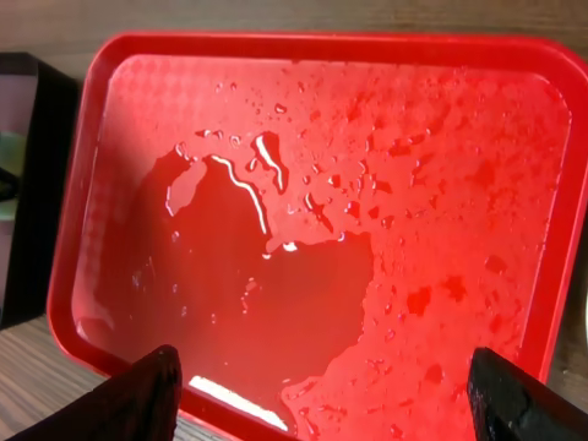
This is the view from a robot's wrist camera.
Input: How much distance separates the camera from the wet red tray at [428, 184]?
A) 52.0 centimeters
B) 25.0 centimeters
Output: B)
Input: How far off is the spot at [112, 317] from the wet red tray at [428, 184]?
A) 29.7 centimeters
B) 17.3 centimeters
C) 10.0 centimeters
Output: A)
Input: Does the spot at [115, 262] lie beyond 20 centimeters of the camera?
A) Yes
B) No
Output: A)
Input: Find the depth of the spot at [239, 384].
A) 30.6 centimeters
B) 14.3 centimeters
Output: A)
